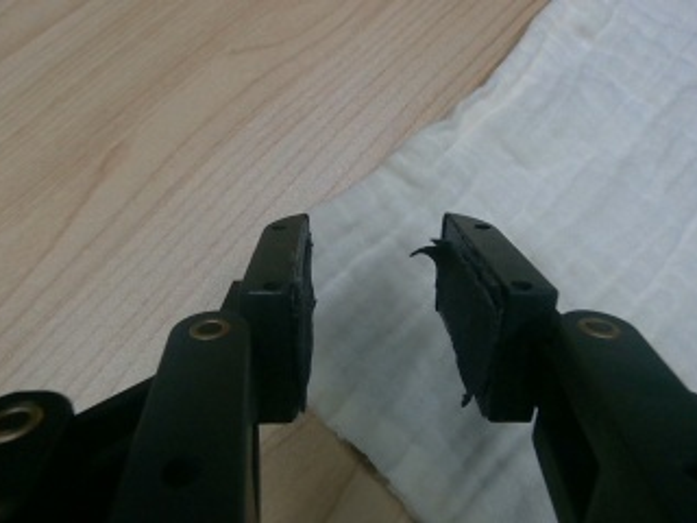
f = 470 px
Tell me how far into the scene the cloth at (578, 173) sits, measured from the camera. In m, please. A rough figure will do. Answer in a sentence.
The camera sees the cloth at (578, 173) at a depth of 0.13 m.
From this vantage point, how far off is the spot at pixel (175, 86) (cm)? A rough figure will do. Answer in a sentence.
Along the camera's viewing axis, the spot at pixel (175, 86) is 15 cm out.
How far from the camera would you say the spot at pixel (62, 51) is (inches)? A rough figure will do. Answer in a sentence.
The distance from the camera to the spot at pixel (62, 51) is 6 in.
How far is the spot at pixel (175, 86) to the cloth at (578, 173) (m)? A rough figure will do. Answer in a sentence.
Taking depth into account, the spot at pixel (175, 86) and the cloth at (578, 173) are 0.12 m apart.
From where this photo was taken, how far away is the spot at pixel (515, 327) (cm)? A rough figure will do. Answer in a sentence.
The spot at pixel (515, 327) has a depth from the camera of 8 cm.
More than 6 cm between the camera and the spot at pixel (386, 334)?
yes
